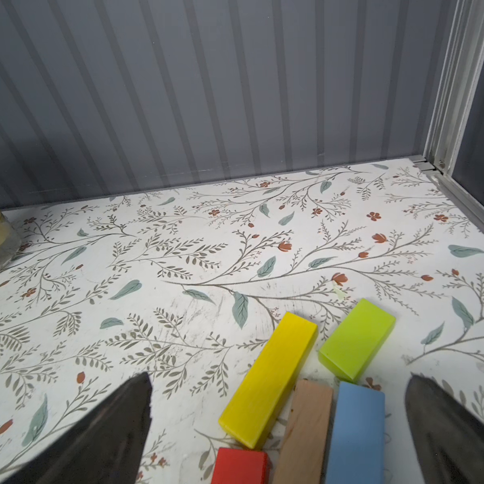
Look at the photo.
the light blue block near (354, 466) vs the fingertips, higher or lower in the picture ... Lower.
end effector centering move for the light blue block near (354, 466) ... Right: 3.8 centimeters, then down: 8.1 centimeters.
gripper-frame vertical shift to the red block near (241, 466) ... Down: 8.7 centimeters.
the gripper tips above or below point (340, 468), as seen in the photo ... Above.
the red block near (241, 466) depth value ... 15.2 centimeters.
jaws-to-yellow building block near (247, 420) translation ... Left: 2.3 centimeters, then down: 8.4 centimeters, then forward: 4.1 centimeters.
